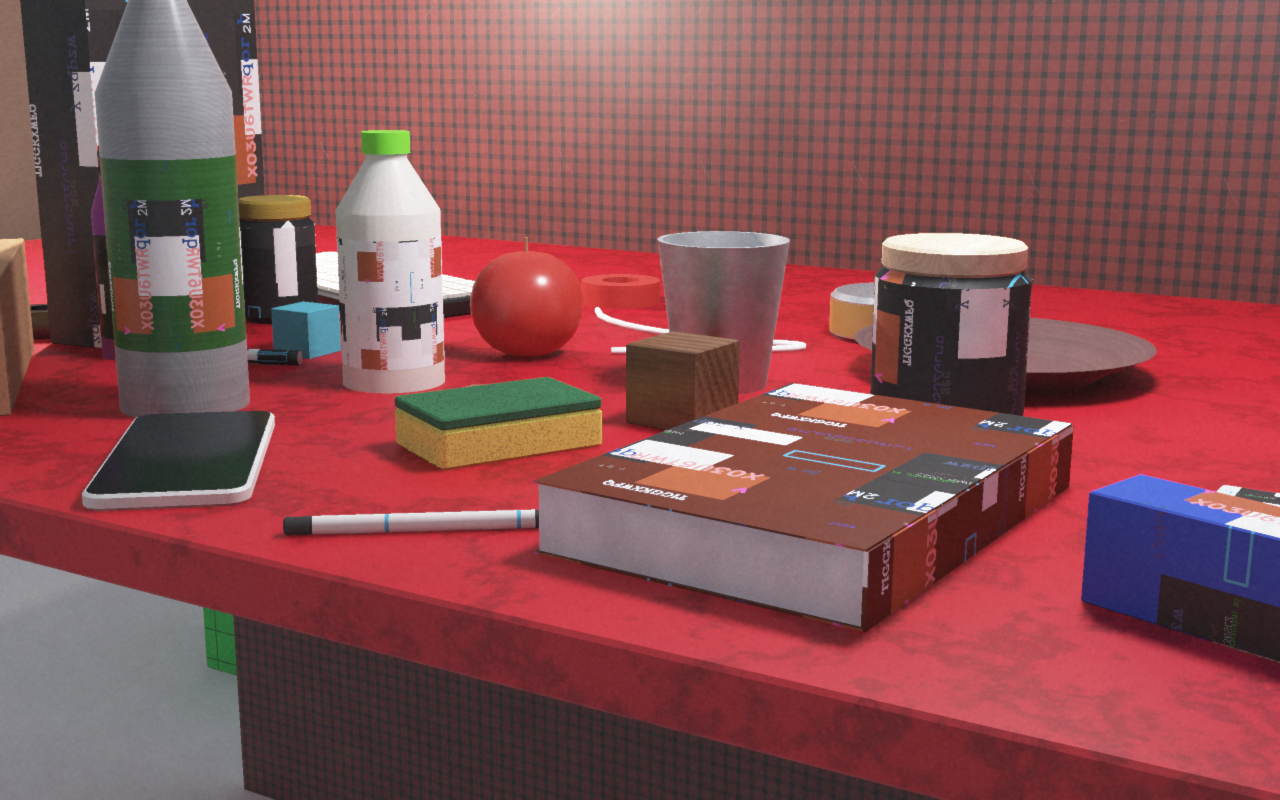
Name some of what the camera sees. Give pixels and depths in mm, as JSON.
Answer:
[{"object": "book", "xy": [807, 500], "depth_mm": 616}, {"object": "sponge", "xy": [497, 422], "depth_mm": 783}]

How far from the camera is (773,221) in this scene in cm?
149.7

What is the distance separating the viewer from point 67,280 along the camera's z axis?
1.075 meters

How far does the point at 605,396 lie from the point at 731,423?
20.9 cm

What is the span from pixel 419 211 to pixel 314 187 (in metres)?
0.912

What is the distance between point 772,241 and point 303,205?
0.400m

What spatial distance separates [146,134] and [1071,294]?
0.817m

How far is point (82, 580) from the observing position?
9.433 feet

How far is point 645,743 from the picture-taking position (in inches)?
67.25

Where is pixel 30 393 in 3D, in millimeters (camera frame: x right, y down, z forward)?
(-381, -4, 940)

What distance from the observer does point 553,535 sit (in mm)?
644

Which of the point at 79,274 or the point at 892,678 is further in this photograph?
the point at 79,274

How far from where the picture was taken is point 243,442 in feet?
2.610

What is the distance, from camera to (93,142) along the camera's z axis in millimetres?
1039

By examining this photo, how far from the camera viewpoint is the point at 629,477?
647 millimetres

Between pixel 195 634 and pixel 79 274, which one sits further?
pixel 195 634

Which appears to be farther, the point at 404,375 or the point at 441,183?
the point at 441,183

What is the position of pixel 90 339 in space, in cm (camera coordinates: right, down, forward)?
(-39.5, -4.3, 107.8)
